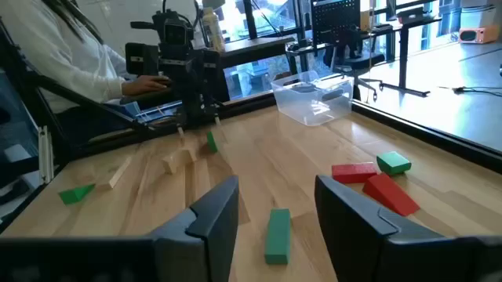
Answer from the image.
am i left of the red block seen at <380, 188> Yes.
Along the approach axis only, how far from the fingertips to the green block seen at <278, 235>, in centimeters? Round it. 14 centimeters from the fingertips.
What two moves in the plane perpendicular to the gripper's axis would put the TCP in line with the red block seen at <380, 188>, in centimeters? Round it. You'd move 15 centimeters right and 12 centimeters down.
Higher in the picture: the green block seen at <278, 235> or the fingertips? The fingertips are higher in the picture.
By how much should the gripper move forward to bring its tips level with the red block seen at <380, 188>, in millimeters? 189 millimeters along the approach axis.
